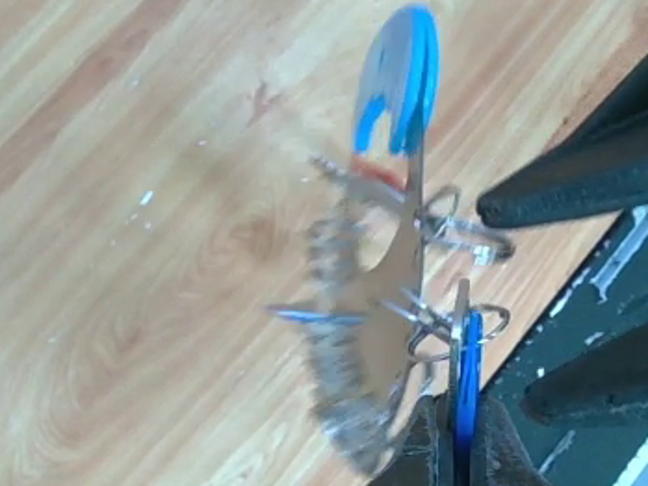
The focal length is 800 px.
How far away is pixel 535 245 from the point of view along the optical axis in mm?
474

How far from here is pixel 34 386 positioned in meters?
0.41

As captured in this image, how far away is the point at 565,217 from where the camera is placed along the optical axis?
147mm

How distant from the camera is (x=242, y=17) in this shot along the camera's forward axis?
424mm

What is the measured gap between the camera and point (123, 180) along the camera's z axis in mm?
412

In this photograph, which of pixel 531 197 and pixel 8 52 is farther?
pixel 8 52

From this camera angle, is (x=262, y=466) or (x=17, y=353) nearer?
(x=17, y=353)

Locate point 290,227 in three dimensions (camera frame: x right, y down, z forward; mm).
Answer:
(-16, -8, 435)

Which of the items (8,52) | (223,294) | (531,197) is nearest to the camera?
(531,197)

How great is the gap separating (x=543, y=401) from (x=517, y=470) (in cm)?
6.8

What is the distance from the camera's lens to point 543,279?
0.48 metres

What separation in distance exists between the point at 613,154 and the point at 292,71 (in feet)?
0.97

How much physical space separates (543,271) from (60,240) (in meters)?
0.27

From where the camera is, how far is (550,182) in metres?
0.15

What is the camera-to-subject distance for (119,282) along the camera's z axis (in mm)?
414

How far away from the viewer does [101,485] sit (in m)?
0.41

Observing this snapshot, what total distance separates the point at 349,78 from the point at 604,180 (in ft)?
1.01

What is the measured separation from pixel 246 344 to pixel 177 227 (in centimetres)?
6.9

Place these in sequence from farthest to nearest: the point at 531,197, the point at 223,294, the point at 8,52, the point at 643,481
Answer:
1. the point at 643,481
2. the point at 223,294
3. the point at 8,52
4. the point at 531,197

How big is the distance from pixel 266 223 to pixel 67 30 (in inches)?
4.94

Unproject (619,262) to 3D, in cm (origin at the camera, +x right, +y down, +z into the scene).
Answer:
(18.7, 1.1, 48.9)

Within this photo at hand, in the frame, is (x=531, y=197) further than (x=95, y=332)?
No

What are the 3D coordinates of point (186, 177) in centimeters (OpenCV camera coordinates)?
(-6.5, -3.2, 41.9)
